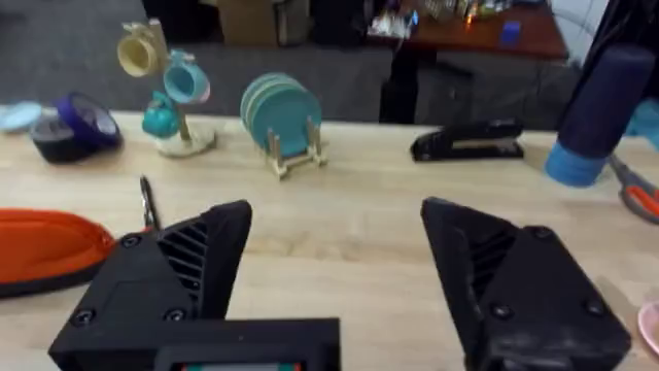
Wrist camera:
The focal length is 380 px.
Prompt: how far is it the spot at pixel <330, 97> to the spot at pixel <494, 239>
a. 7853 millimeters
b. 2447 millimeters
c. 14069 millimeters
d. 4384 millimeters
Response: b

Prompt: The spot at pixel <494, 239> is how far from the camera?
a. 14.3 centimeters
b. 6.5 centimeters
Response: a

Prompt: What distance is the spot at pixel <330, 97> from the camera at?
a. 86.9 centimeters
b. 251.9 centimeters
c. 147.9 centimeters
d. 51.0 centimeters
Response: b

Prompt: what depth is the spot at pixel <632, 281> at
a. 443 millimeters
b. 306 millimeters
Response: a

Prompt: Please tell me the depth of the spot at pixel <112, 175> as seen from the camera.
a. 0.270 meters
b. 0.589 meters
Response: b

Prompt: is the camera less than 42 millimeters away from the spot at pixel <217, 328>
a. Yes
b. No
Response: b

